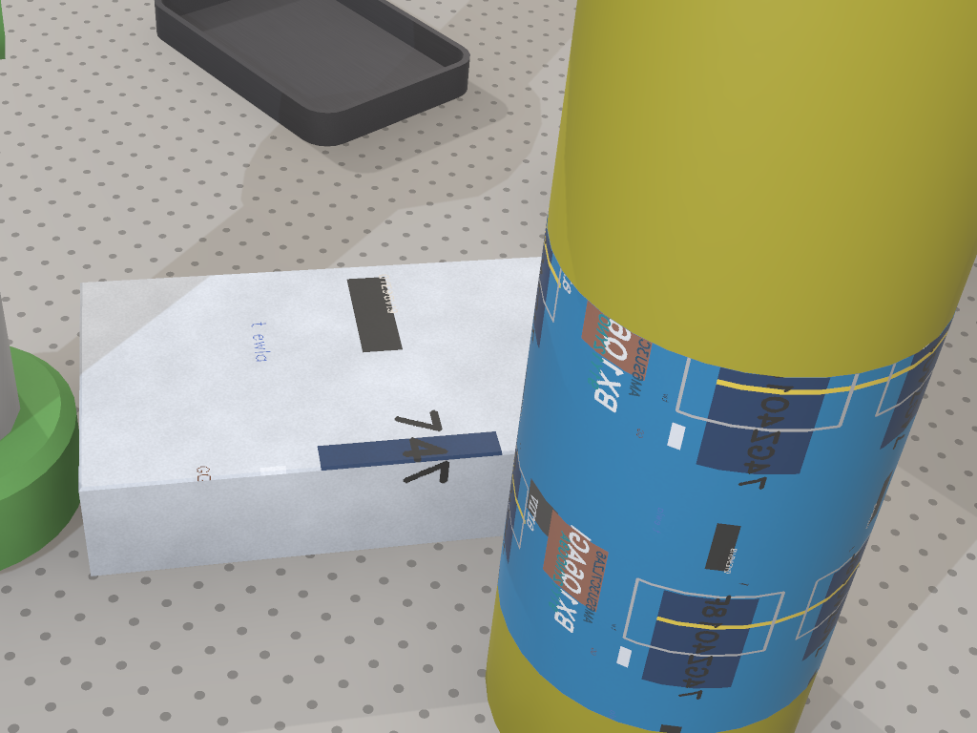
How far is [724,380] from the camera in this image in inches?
10.76

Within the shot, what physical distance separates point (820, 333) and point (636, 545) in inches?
2.73

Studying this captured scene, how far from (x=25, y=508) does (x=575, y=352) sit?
0.191 meters

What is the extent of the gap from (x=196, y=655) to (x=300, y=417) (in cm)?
7.4

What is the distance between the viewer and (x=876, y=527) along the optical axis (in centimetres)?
46.1

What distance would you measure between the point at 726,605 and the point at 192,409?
7.10 inches

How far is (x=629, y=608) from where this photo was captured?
32.1 cm

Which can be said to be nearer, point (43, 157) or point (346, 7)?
point (43, 157)

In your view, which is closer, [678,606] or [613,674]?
[678,606]

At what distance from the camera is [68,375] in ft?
1.583

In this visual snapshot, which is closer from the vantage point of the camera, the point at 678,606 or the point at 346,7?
the point at 678,606

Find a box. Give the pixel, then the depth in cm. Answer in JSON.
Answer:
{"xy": [300, 410], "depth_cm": 42.5}

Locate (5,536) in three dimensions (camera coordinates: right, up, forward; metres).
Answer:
(-0.137, -0.048, 0.405)

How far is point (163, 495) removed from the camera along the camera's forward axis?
40.2 centimetres

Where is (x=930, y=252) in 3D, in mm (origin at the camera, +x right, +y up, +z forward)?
(80, 21, 259)

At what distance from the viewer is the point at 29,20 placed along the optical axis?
2.176 ft

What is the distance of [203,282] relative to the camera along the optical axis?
46.8cm

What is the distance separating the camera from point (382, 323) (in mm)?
459
